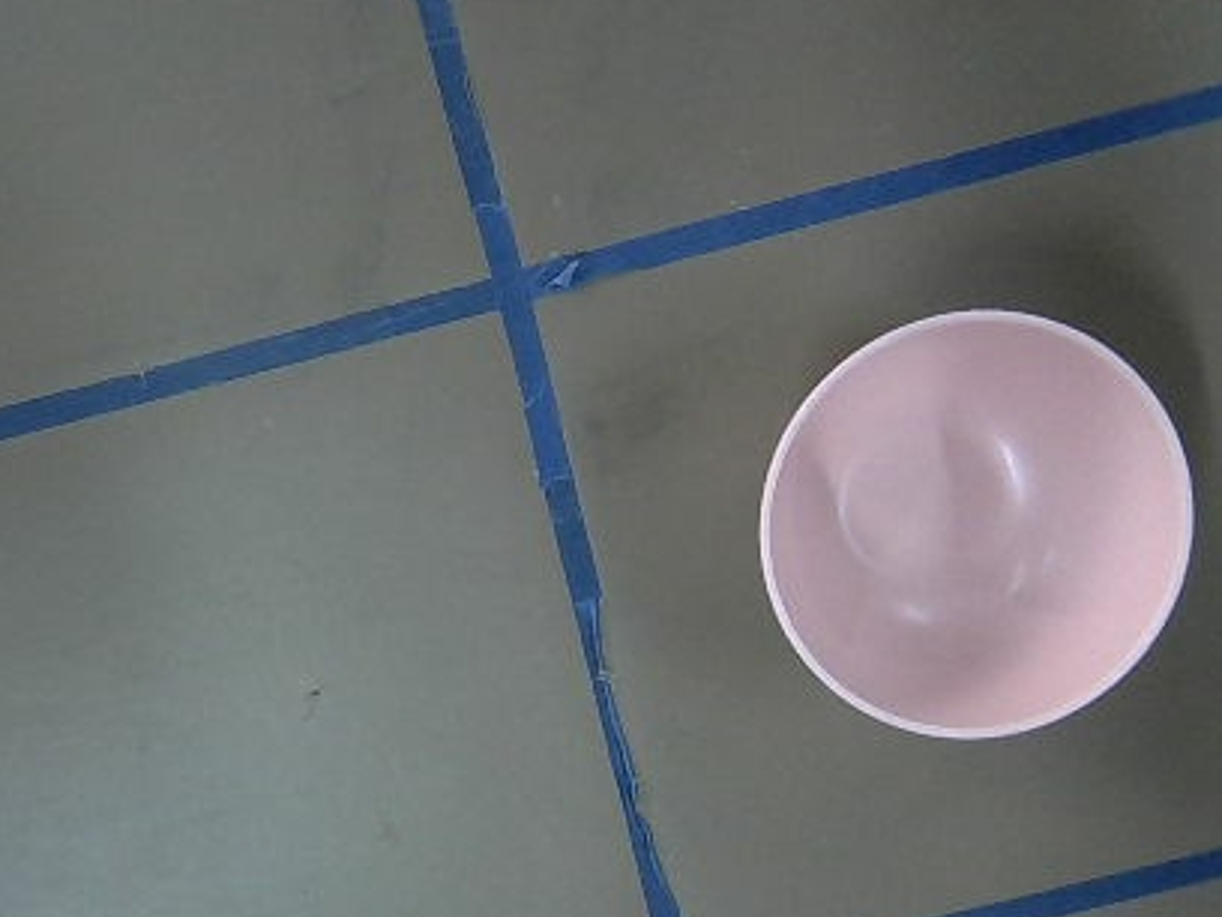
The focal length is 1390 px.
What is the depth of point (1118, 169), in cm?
42.0
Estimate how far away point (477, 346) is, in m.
0.429
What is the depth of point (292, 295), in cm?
42.6
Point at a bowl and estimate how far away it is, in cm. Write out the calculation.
Location: (977, 498)
Edge pixels: (976, 313), (976, 735)
Size in the image = 735 − 313 = 422 px
Real size ≈ 11.8 cm
Distance from the camera = focal length × real size ÷ size in the image = 1390 × 11.8 ÷ 422 = 38.9 cm
